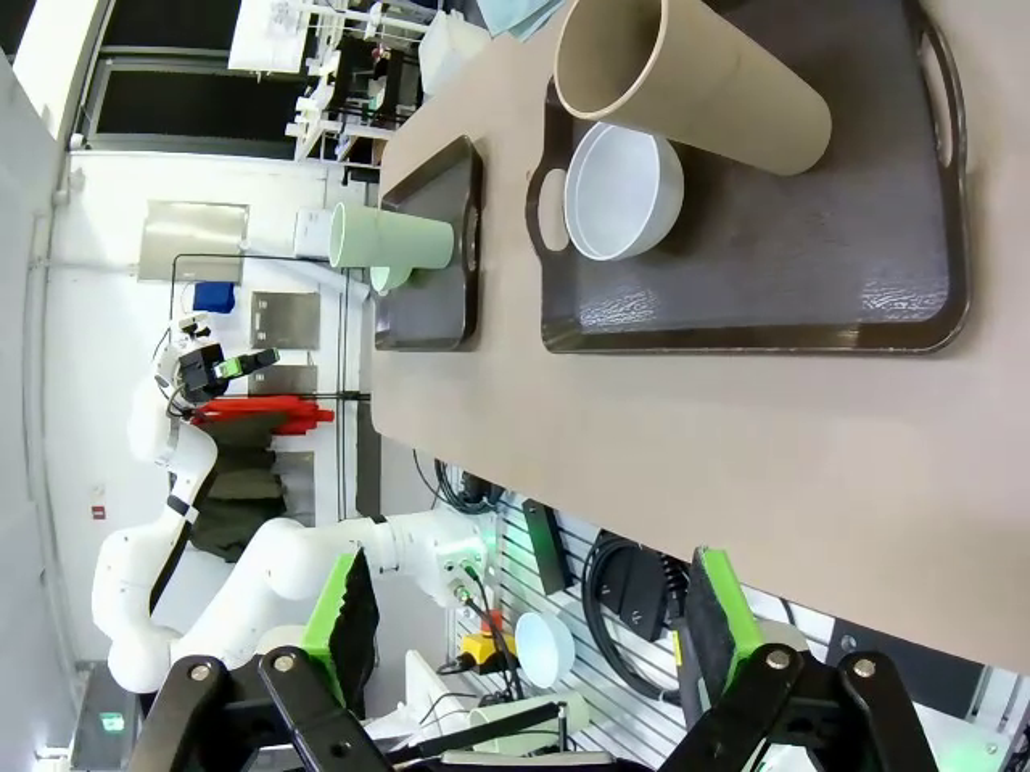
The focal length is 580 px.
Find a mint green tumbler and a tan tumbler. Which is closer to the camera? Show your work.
Mint green tumbler: at (390, 240), depth: about 72.7 cm
Tan tumbler: at (708, 89), depth: about 23.3 cm
Comparison: 23.3 < 72.7
Closer: tan tumbler
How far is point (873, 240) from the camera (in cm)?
28.2
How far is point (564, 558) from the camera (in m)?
0.820
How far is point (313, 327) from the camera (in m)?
3.955
